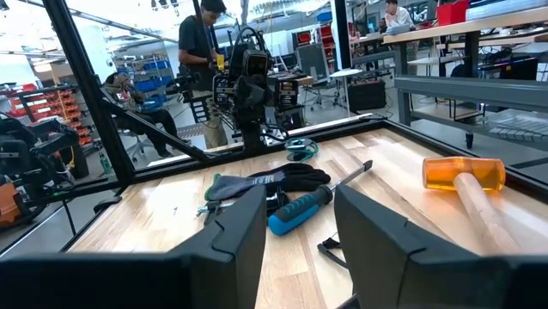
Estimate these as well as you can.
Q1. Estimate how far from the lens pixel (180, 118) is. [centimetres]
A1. 506.7 centimetres.

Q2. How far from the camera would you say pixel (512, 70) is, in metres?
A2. 2.694 metres.

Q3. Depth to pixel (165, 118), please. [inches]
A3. 169.4 inches.

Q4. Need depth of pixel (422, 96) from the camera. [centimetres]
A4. 210.4 centimetres.

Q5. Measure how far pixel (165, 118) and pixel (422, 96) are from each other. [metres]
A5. 3.573 metres.

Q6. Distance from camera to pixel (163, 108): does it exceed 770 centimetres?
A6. Nope.

